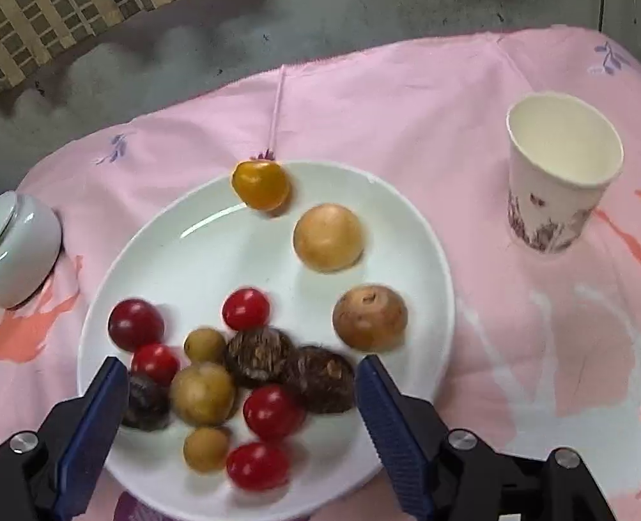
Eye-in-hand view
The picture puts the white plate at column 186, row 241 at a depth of 304 millimeters.
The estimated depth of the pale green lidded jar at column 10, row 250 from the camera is 304 millimeters.
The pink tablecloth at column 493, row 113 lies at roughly 300 millimeters from the camera.
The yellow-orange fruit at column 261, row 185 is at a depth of 276 millimeters.
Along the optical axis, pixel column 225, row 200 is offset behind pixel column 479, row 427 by 118 millimeters.
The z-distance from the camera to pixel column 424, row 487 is 71 millimeters.
